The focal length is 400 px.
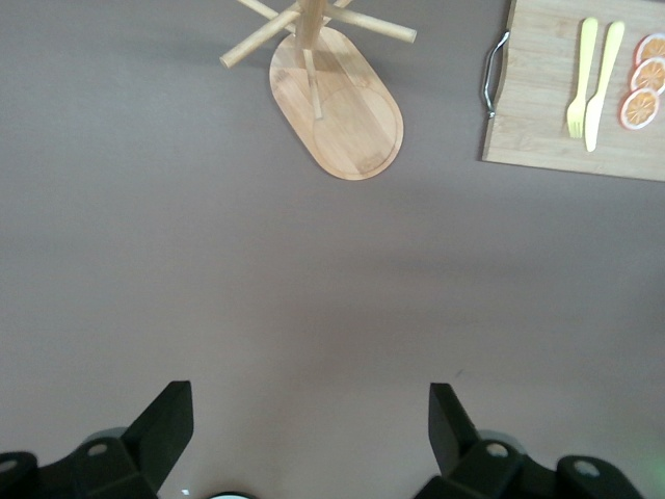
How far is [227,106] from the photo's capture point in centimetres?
55.4

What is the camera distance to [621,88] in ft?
1.918

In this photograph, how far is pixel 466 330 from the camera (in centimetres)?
67.9

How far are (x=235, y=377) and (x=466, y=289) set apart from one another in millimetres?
405

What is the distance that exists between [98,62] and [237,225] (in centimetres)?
27.6

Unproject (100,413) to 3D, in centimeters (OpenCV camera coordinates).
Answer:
(-38.3, 25.9, 64.9)

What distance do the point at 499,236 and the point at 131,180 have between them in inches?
22.05

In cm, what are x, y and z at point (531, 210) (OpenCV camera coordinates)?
(31.1, -6.9, 63.7)

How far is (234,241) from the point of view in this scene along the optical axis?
60.1 centimetres

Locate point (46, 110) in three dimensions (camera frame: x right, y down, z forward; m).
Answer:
(-0.385, -0.191, 0.531)

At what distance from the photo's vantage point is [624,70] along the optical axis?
57.9 centimetres

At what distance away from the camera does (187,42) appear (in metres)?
0.528

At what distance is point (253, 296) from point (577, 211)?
53.6 cm

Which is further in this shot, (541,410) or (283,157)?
(541,410)

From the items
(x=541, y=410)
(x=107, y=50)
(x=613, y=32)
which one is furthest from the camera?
(x=541, y=410)

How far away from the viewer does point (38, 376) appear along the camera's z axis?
623 millimetres

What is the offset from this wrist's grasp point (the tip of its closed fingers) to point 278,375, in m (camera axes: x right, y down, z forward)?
(-0.084, 0.139, 0.501)

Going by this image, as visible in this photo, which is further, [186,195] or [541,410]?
[541,410]

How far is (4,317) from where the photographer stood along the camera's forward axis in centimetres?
59.4

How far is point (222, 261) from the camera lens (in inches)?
23.92

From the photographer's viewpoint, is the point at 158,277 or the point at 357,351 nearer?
the point at 158,277

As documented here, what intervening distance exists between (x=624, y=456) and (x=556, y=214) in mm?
530

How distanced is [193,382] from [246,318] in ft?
0.464

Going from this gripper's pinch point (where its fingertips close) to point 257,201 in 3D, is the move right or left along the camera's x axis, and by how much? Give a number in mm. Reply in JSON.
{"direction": "left", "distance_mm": 105}

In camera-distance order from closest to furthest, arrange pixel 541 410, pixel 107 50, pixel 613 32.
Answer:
pixel 107 50
pixel 613 32
pixel 541 410

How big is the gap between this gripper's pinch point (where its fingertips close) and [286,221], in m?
0.456

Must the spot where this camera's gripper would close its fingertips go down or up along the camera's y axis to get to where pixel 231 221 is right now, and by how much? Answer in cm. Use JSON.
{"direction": "up", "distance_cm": 11.0}
